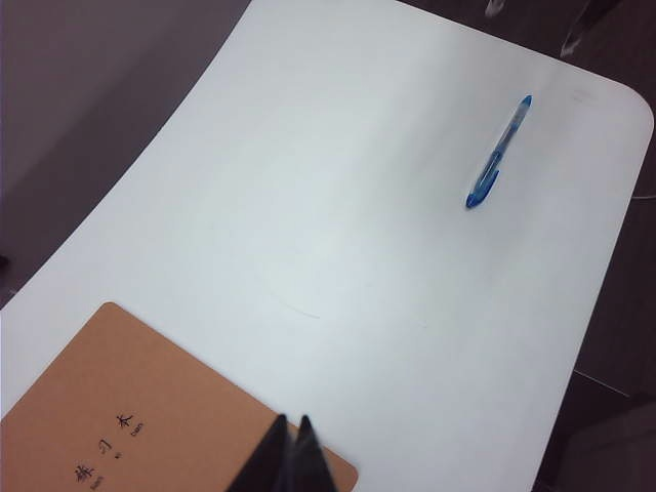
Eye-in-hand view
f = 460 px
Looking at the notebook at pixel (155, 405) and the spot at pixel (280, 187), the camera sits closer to the notebook at pixel (155, 405).
